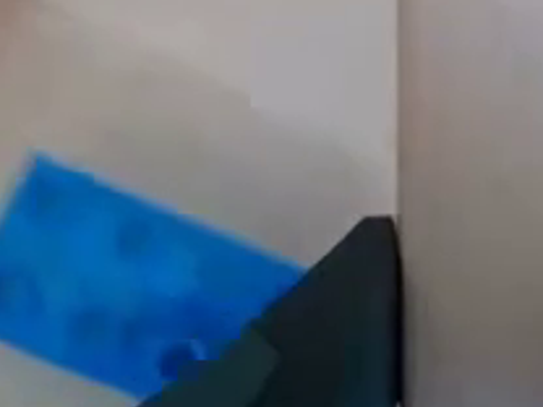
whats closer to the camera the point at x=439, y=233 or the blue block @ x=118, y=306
Should be the point at x=439, y=233.

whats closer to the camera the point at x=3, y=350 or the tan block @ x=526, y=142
Should be the tan block @ x=526, y=142.

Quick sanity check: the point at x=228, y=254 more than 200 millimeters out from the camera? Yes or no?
no

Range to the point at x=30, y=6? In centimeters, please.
Roughly 19.0 centimeters.

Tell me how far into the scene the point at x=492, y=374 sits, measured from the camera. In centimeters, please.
The point at x=492, y=374 sits about 8.8 centimeters away.

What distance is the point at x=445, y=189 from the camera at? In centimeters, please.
It's roughly 8.9 centimeters from the lens.

